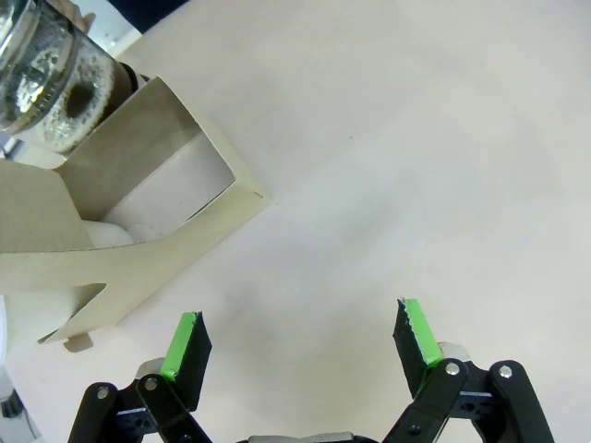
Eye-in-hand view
> How far off is the spot at (146, 357) from whoever took this picture?
About 25 centimetres.
> The spot at (234, 373) — depth?
About 24 centimetres.
> Find the depth of the spot at (508, 137).
About 23 centimetres.
> Now find how far the spot at (333, 162) is from the spot at (364, 262).
About 8 centimetres.
> depth from camera for the spot at (364, 262)
About 24 centimetres.
> Checking: how far is the spot at (528, 237) from my camera right now?
About 22 centimetres.
> Can you tell how far the spot at (488, 349) is from the camera?
About 22 centimetres.
> distance from the spot at (146, 357) to the spot at (508, 137)?
About 35 centimetres.
